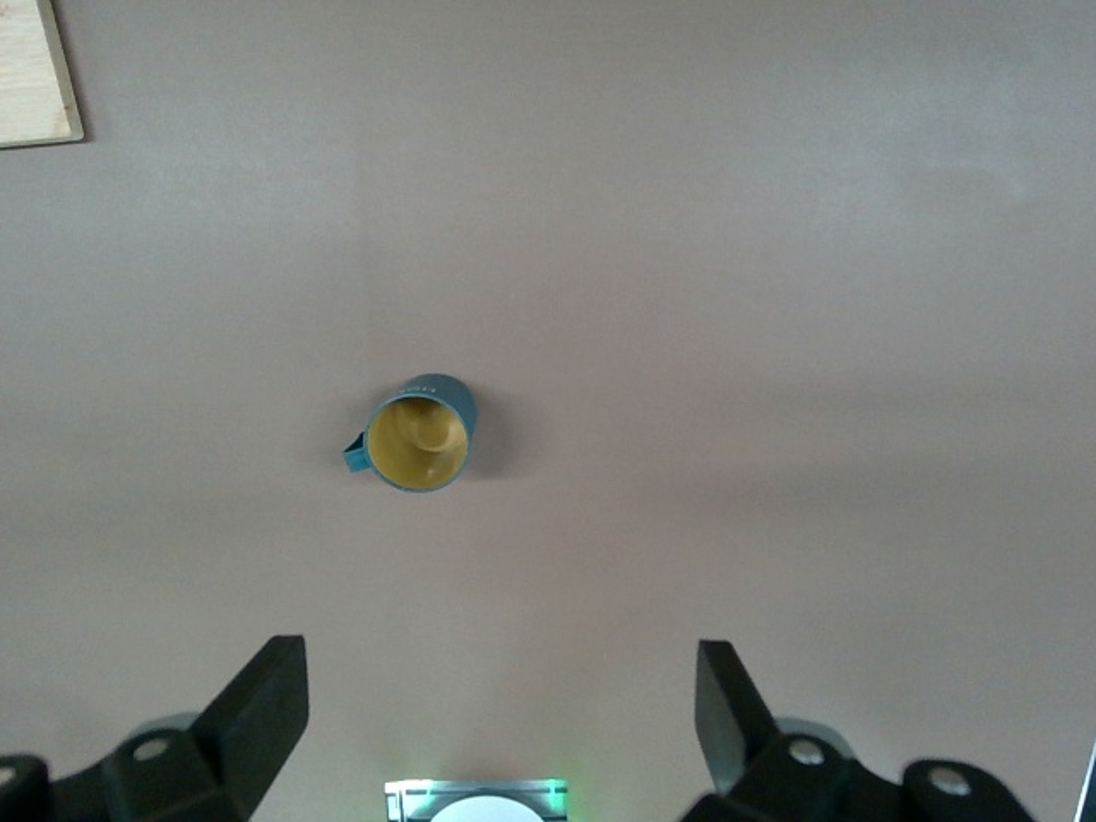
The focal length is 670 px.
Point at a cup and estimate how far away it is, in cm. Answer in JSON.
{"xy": [413, 444], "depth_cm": 61.5}
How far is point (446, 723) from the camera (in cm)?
70.1
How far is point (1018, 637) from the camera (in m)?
0.69
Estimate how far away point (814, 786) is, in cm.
9.6
